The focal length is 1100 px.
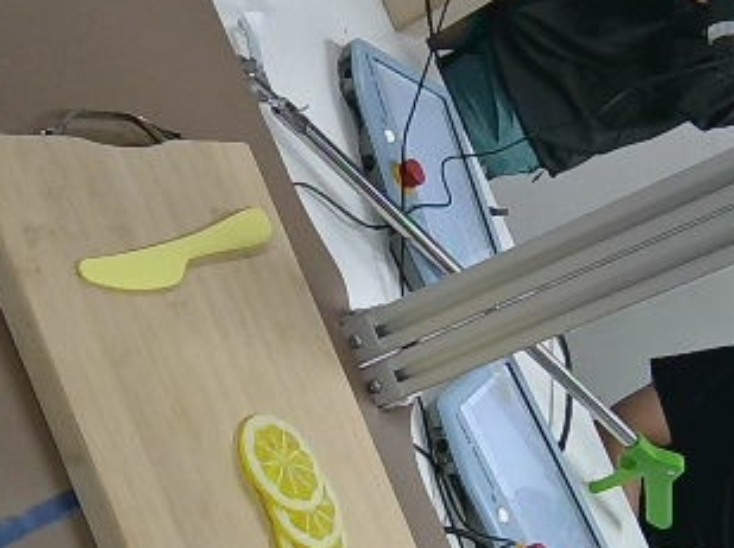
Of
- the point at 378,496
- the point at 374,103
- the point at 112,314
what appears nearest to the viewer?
the point at 112,314

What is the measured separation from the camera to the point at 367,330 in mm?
727

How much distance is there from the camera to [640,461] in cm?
124.8

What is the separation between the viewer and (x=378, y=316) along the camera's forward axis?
0.725 metres

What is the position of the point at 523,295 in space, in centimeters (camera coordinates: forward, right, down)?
(68.0, 9.7, 1.3)

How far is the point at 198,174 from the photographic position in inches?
25.40

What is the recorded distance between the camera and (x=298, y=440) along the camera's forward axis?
60.8 centimetres

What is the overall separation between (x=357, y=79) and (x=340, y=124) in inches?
2.29

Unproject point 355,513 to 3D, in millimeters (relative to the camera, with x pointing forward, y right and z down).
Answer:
(638, -7, 141)

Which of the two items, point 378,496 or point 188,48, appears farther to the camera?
point 188,48

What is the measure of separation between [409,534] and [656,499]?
70.0cm

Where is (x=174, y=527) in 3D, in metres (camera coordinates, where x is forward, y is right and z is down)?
(0.509, -0.090, 0.119)

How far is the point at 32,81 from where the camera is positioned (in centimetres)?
58.7

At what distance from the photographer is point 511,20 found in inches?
64.83

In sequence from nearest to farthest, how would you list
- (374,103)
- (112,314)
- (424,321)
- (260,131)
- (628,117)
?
(112,314) < (424,321) < (260,131) < (374,103) < (628,117)

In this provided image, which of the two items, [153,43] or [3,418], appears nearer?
[3,418]

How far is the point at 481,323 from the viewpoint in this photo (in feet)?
2.277

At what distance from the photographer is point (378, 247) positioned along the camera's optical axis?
1078 millimetres

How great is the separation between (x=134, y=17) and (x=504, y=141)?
106.9 cm

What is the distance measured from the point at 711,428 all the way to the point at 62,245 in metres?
1.343

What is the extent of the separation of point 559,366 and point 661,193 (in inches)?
21.76

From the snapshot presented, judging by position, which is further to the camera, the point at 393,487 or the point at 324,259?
the point at 324,259

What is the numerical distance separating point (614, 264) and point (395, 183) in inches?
18.95
